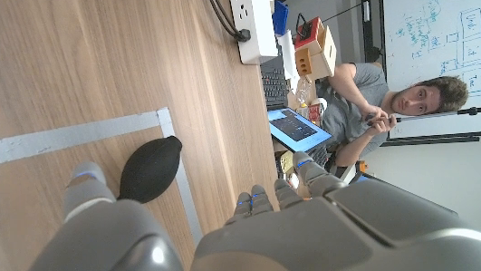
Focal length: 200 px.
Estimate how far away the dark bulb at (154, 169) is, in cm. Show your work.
True size ≈ 5.4 cm
Opposite edges: (126, 164), (176, 173)
Size in the image = sqrt((176 - 126)^2 + (173 - 164)^2) = 51 px
Distance = focal length * true size / size in the image = 200 * 5.4 / 51 = 21.2 cm
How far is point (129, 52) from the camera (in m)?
0.245
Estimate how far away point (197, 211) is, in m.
0.317
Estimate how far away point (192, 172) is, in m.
0.311
